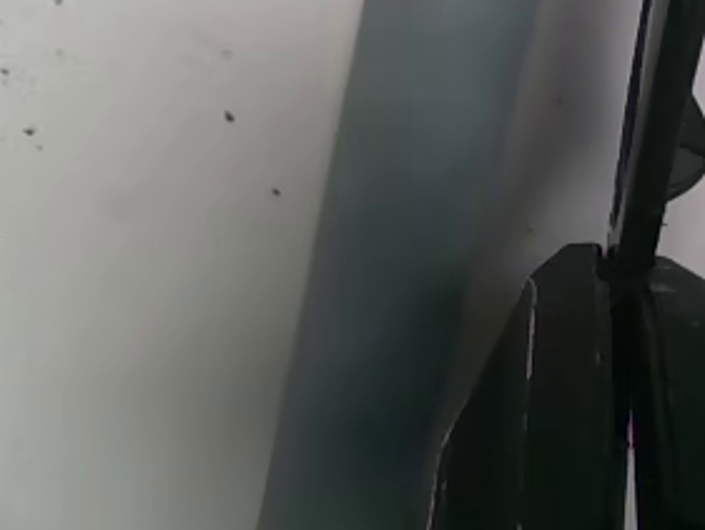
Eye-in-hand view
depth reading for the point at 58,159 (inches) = 6.1
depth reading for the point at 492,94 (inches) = 5.3
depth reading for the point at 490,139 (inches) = 5.4
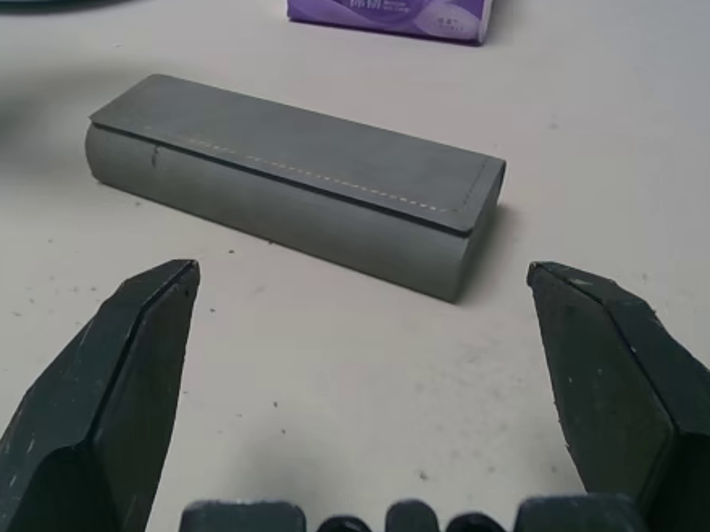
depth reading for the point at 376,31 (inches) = 14.4
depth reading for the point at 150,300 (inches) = 3.9
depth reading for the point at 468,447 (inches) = 6.6
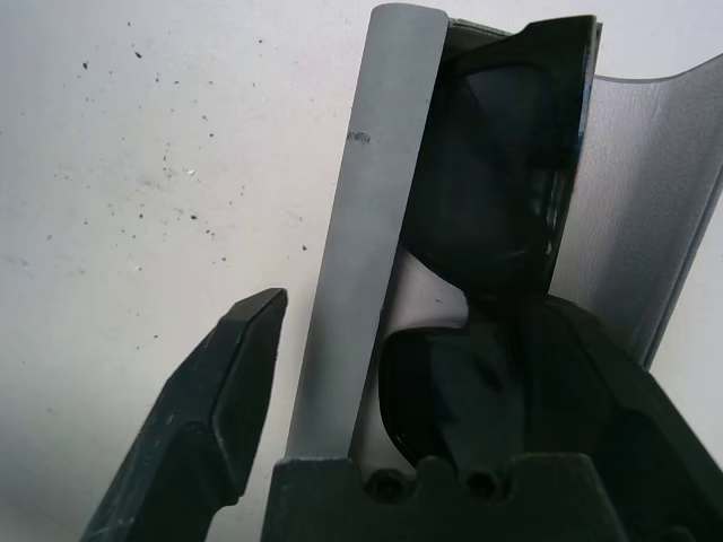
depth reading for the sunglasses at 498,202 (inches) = 4.4
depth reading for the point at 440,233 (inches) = 4.8
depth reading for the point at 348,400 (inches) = 5.3
